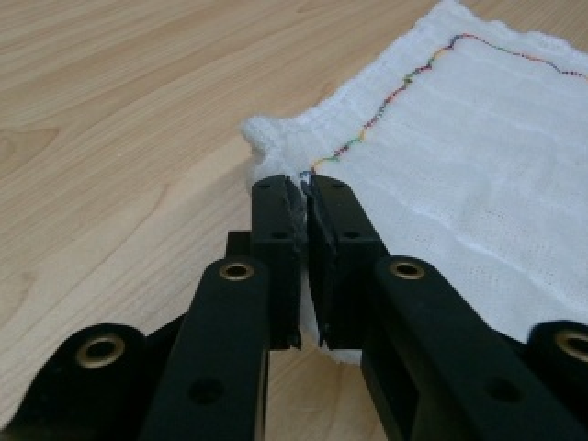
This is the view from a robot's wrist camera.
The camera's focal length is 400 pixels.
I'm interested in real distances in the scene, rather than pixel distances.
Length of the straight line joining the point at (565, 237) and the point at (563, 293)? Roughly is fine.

1 inch.

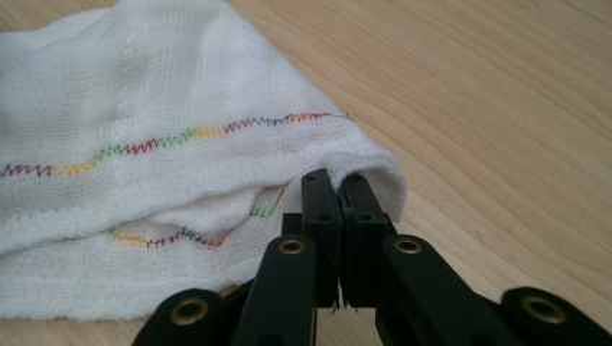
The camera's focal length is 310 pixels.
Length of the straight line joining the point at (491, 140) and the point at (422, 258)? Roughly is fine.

5 inches.

